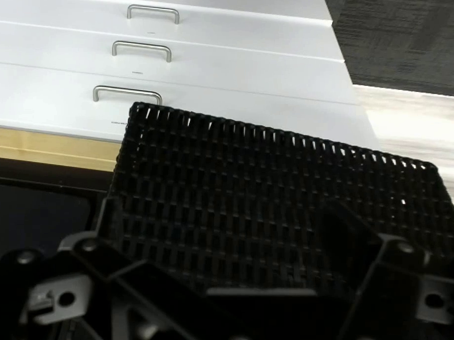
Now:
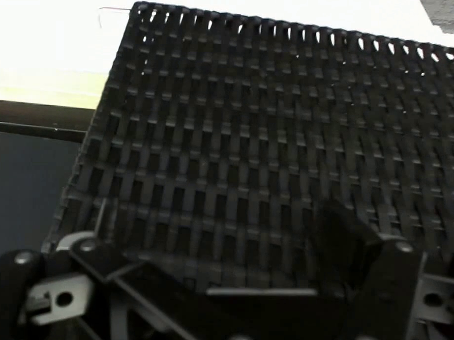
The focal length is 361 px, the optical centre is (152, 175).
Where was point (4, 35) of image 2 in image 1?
[17, 104]
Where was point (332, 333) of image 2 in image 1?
on the gripper
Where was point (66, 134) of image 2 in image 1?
[69, 190]
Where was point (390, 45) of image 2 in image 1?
[312, 145]
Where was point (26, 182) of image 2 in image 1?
[37, 231]
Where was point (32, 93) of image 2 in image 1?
[41, 154]
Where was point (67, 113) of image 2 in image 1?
[70, 173]
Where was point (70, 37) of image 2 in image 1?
[73, 107]
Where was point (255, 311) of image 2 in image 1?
on the gripper
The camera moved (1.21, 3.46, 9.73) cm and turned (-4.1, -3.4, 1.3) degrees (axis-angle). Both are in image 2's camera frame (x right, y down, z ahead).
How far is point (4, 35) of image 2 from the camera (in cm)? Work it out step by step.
Match in image 1: (17, 104)
Lens distortion: small
Corrected for the turn = (17, 104) rotated by (4.1, 3.4, -1.3) degrees = (37, 81)
Disparity in y = 81 − 35 = 46 px
Pixels from centre = 81 − 175 = -94 px
Depth = (focal length × move down − pixels from centre × move ahead) ÷ disparity = (361 × 3.46 − (-94) × 9.73) ÷ 46 = (1249.06 − (-914.62)) ÷ 46 = 2163.68 ÷ 46 = 47.0 cm
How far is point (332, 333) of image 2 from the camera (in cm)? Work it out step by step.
Match in image 1: it moves with the camera, so can't triangulate
Estimated depth ≈ 8.3 cm
